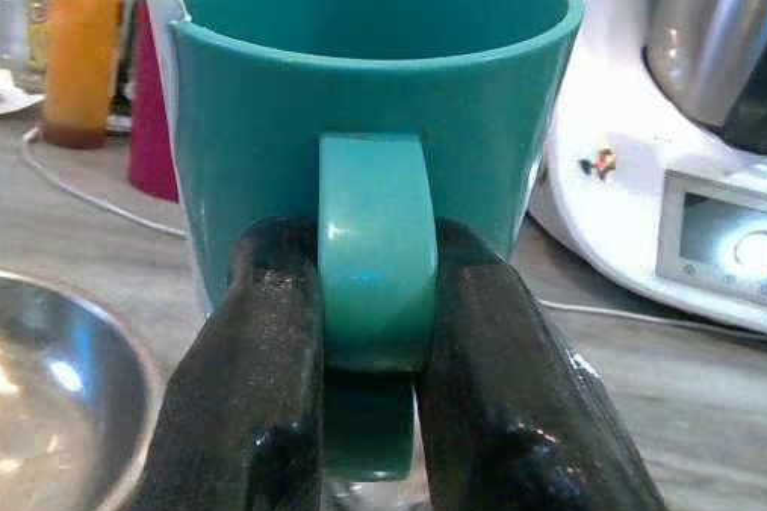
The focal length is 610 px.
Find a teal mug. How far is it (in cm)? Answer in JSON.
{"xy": [359, 86], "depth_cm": 8.3}
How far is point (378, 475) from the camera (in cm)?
9.1
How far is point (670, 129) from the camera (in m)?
0.462
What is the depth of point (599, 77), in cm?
48.4
